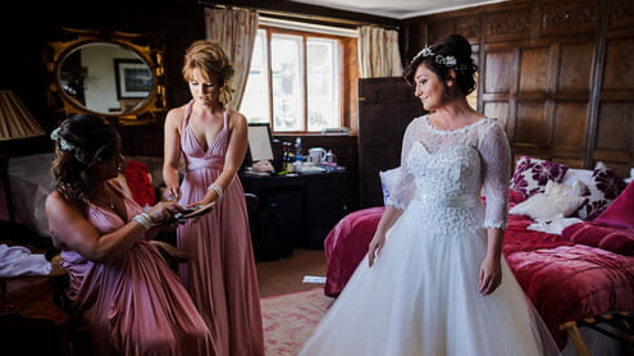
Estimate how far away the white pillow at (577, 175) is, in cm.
425.4
